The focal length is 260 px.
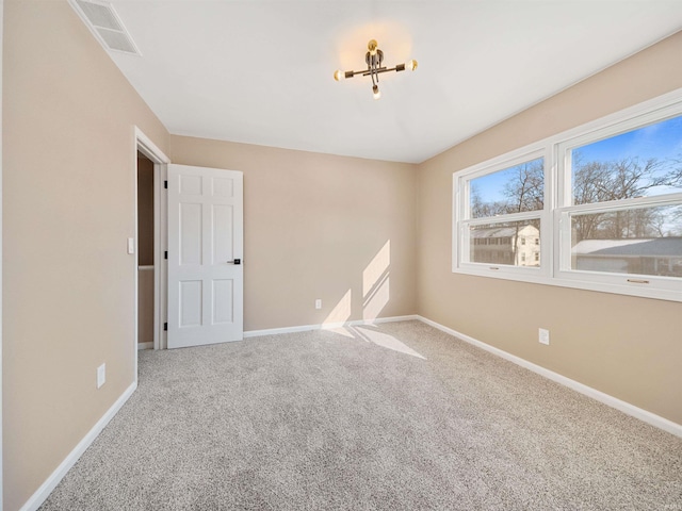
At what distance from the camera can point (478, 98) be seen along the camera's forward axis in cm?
240

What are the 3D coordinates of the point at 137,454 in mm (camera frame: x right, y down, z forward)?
(-1187, 1162, 1515)

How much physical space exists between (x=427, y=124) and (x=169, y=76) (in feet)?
8.17

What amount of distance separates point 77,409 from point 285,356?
1.67 metres

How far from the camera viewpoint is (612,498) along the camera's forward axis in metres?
1.24

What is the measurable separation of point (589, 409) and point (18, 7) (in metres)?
4.05

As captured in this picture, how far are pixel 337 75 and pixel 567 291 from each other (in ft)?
8.51

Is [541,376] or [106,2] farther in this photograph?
[541,376]

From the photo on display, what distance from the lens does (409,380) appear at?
92.4 inches

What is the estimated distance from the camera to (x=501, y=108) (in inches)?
101

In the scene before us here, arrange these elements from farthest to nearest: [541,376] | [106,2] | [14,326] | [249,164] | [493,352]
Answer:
[249,164], [493,352], [541,376], [106,2], [14,326]

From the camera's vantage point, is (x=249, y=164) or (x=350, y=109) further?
(x=249, y=164)

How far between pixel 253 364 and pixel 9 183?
7.17 feet

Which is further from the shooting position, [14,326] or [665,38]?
[665,38]

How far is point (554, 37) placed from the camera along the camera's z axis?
1.70 meters

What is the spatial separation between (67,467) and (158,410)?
0.54m

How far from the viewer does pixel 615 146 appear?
6.69 feet

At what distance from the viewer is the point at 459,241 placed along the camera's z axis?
3.49 metres

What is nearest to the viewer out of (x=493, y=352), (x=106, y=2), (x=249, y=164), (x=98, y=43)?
(x=106, y=2)

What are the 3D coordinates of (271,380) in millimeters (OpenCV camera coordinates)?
(-635, 1138, 2355)

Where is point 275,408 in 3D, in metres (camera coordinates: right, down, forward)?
(-0.49, 1.15, 1.95)

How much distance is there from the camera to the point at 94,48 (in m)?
1.69

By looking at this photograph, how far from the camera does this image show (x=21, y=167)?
1.15 meters
